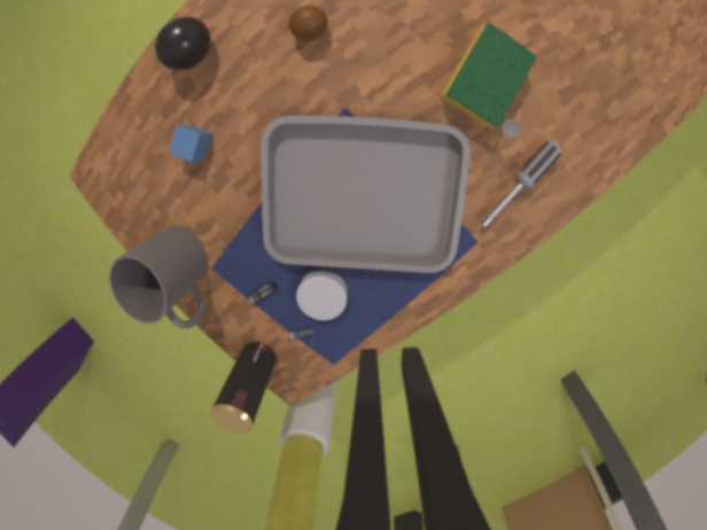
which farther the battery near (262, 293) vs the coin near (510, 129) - The battery.
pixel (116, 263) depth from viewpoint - 29.5 cm.
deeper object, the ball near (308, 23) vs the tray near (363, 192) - The tray.
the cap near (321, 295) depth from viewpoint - 38.7 cm.
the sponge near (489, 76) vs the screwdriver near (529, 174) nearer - The sponge.
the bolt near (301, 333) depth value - 42.4 cm.
